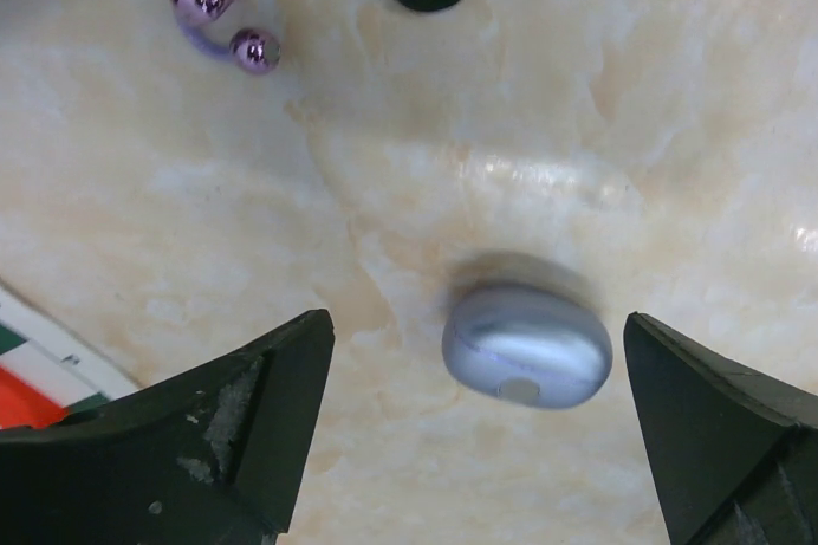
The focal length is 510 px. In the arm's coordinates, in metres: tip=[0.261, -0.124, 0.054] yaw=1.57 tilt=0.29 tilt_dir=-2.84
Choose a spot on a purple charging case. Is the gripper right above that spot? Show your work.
Purple charging case: at (527, 348)
Where the gripper would land: (484, 248)
Offset right in the picture ≈ 0.017 m
Offset up in the picture ≈ -0.025 m
Picture right, in the arm's axes = (cos(yaw), sin(yaw)) = (cos(1.57), sin(1.57)) = (0.001, 1.000)
Picture up, in the arm's axes = (-sin(yaw), cos(yaw)) = (-1.000, 0.001)
Move = offset right × picture right + offset up × picture up = 0.017 × (0.001, 1.000) + (-0.025) × (-1.000, 0.001) = (0.025, 0.017) m
Goal = tip + move = (0.261, -0.124) + (0.025, 0.017) = (0.286, -0.107) m
Distance to move = √(0.025² + 0.017²) = 0.030 m
Lined up (within 0.02 m)? 0.030 ≥ 0.02, so no
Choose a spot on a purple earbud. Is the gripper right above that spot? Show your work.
Purple earbud: at (255, 52)
Where the gripper would land: (484, 248)
Offset right in the picture ≈ -0.063 m
Offset up in the picture ≈ 0.068 m
Picture right, in the arm's axes = (cos(yaw), sin(yaw)) = (cos(1.57), sin(1.57)) = (0.001, 1.000)
Picture up, in the arm's axes = (-sin(yaw), cos(yaw)) = (-1.000, 0.001)
Move = offset right × picture right + offset up × picture up = -0.063 × (0.001, 1.000) + 0.068 × (-1.000, 0.001) = (-0.068, -0.063) m
Goal = tip + move = (0.261, -0.124) + (-0.068, -0.063) = (0.193, -0.187) m
Distance to move = √((-0.068)² + (-0.063)²) = 0.093 m
Lined up (within 0.02 m)? 0.093 ≥ 0.02, so no
